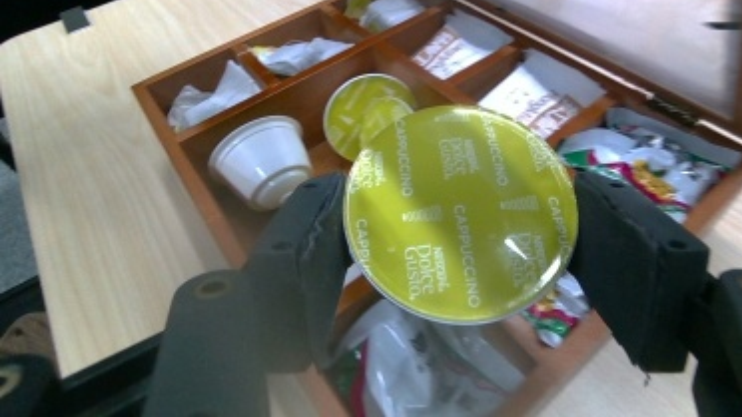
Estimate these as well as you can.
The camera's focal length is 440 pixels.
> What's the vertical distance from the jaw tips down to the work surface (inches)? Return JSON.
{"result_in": 4.1}
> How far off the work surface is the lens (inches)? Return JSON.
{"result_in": 7.7}
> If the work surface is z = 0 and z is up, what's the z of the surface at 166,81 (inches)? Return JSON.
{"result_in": 1.9}
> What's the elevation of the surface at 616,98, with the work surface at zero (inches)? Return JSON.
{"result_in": 2.0}
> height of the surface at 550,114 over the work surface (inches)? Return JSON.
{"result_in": 1.5}
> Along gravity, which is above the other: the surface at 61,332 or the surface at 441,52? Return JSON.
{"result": "surface at 441,52"}
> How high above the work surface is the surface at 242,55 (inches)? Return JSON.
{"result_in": 2.0}
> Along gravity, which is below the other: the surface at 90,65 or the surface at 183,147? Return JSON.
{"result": "surface at 90,65"}
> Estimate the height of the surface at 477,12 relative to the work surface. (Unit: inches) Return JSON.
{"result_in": 2.0}
